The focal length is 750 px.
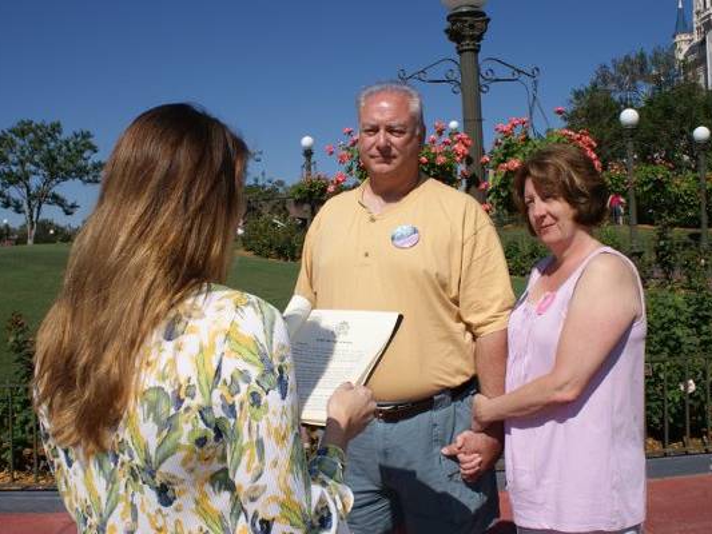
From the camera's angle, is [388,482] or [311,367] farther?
[388,482]

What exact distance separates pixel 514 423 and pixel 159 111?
1.33 metres

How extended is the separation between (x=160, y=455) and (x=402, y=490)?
4.29 feet

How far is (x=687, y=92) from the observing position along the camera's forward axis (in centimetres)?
4212

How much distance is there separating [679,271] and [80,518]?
12.7 m

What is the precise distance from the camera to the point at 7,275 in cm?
1260

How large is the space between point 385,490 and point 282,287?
9265 mm

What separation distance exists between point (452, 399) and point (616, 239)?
14848 millimetres

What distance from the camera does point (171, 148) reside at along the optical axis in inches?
50.7

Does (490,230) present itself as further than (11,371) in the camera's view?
No

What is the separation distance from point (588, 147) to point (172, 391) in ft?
21.2

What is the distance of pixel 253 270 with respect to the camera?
13.9m

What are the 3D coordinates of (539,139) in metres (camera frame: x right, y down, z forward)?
(1.62, -1.13, 6.61)

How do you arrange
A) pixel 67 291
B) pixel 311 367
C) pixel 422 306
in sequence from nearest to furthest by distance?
pixel 67 291 → pixel 311 367 → pixel 422 306

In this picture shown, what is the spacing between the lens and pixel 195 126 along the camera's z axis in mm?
1322

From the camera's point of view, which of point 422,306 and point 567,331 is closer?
point 567,331

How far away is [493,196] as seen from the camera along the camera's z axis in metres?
6.80

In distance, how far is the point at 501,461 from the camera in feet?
16.0

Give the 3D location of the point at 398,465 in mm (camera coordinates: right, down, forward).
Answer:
(134, 623, 2348)

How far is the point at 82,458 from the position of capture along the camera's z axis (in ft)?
4.39

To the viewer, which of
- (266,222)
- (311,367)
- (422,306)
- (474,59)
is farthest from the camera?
(266,222)

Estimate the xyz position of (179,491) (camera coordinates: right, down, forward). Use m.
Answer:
(-0.30, 0.38, 1.26)

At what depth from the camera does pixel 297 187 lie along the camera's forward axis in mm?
13992
